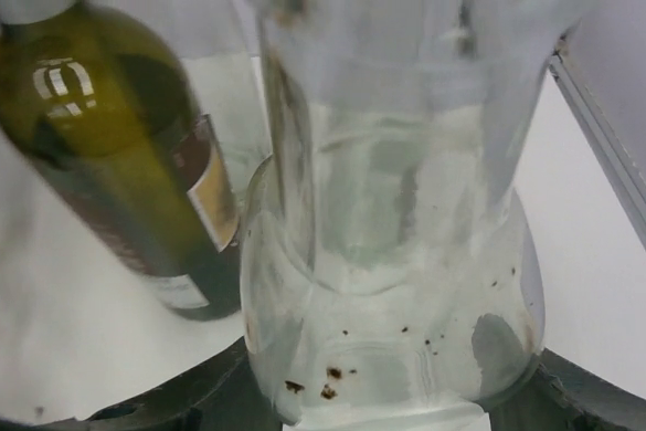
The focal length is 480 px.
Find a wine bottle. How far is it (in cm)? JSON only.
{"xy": [102, 121], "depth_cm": 17.1}
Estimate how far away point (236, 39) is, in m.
0.279
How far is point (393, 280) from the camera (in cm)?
8.8
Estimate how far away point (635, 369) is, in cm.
34.7
